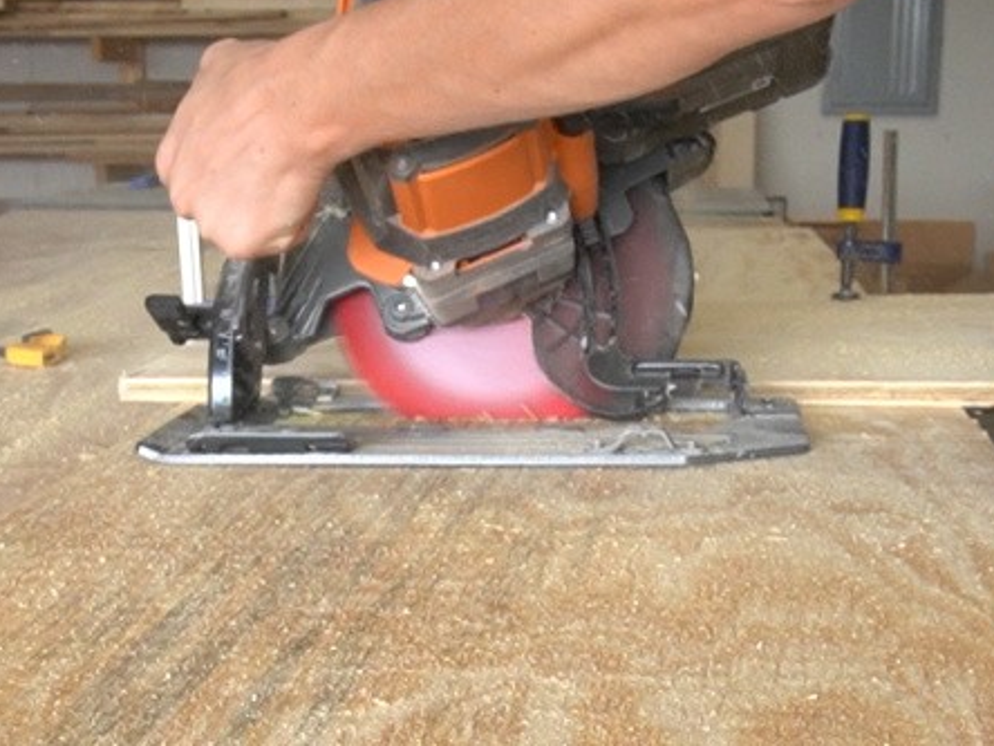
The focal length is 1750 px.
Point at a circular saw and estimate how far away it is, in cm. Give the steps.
Position in the image: (489, 272)
Edges: (146, 453), (824, 70)
Apparent size = sqrt((824 - 146)^2 + (453 - 70)^2) = 779 px
Real size: about 32.5 cm
Distance from the camera = focal length * real size / apparent size = 1750 * 32.5 / 779 = 73.0 cm
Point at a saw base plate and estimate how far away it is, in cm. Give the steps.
Position in the image: (469, 444)
Edges: (139, 444), (804, 437)
Apparent size = sqrt((804 - 139)^2 + (444 - 437)^2) = 665 px
Real size: about 27.1 cm
Distance from the camera = focal length * real size / apparent size = 1750 * 27.1 / 665 = 71.3 cm
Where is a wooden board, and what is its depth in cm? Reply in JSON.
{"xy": [827, 337], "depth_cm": 86.7}
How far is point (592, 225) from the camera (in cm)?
73.8
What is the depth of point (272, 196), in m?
0.66
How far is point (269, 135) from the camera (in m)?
0.65
